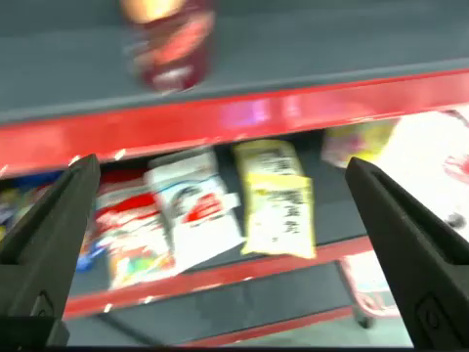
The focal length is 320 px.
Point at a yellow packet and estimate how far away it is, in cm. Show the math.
Location: (277, 194)
Edges: (246, 214), (312, 217)
Size in pixels = sqrt((312 - 246)^2 + (217 - 214)^2) = 66 px
Actual size: about 13.4 cm
Distance = focal length * actual size / size in pixels = 320 * 13.4 / 66 = 65.0 cm
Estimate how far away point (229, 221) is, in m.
0.637
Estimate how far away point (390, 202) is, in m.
0.097
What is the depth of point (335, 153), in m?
0.740
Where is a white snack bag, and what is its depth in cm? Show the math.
Location: (185, 182)
Edges: (166, 215), (226, 194)
Size in pixels = sqrt((226 - 166)^2 + (215 - 194)^2) = 64 px
Actual size: about 12.8 cm
Distance = focal length * actual size / size in pixels = 320 * 12.8 / 64 = 64.0 cm
